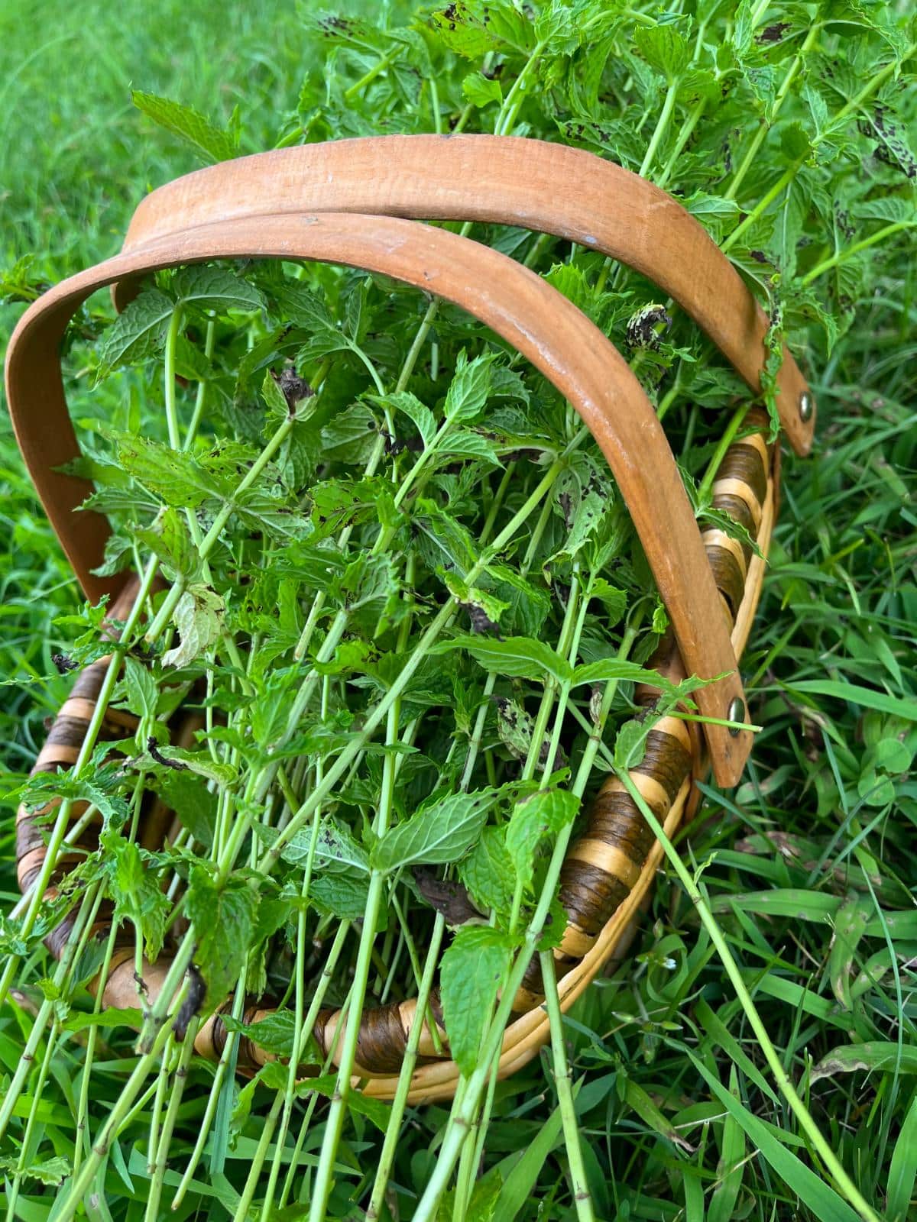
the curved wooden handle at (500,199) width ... 3 centimetres
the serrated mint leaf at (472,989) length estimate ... 5 centimetres
